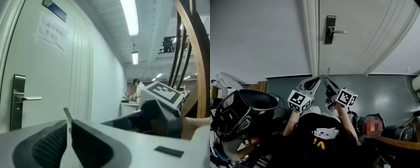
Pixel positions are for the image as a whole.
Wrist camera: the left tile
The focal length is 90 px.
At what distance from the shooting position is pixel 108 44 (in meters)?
2.05

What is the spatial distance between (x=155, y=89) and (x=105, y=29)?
83.79 inches

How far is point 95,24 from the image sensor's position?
58.04 inches

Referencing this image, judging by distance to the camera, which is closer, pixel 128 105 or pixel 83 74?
pixel 83 74

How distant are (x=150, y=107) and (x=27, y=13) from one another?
771 mm

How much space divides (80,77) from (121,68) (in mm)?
2622

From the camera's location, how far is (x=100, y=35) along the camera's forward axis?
1616mm

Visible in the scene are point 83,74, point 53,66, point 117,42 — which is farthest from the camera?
point 117,42

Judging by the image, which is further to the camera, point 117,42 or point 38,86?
point 117,42

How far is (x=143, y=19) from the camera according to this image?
1.77 m

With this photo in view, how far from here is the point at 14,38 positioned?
321 mm

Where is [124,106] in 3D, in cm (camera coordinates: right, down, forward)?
(58.6, 65.3, 294.3)

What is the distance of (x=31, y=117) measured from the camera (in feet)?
1.48

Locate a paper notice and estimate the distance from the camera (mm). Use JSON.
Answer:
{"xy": [52, 32], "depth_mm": 597}

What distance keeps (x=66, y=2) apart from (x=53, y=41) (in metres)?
0.56

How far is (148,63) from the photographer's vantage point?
3.77 meters

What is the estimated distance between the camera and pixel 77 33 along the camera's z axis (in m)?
0.93

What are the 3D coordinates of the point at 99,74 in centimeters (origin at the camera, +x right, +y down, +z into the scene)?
(-8.4, -15.1, 150.1)
